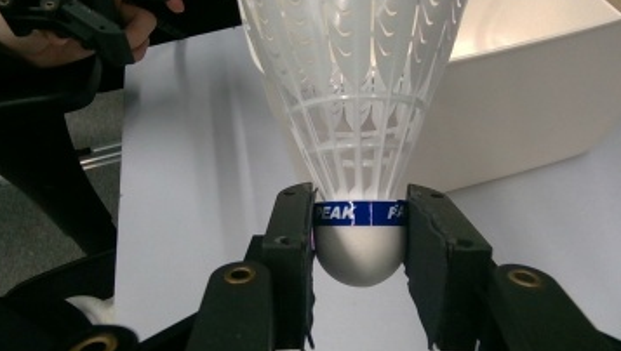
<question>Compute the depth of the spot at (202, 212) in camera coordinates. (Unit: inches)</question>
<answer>13</answer>
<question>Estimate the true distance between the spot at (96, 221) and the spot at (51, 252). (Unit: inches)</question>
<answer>32</answer>
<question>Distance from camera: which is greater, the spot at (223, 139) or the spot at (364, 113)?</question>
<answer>spot at (223, 139)</answer>
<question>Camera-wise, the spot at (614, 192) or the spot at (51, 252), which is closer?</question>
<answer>spot at (614, 192)</answer>
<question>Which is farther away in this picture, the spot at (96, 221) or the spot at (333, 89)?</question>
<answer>spot at (96, 221)</answer>
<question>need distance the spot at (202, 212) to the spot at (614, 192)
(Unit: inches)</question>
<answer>13</answer>
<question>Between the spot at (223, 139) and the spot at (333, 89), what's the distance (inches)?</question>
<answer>11</answer>
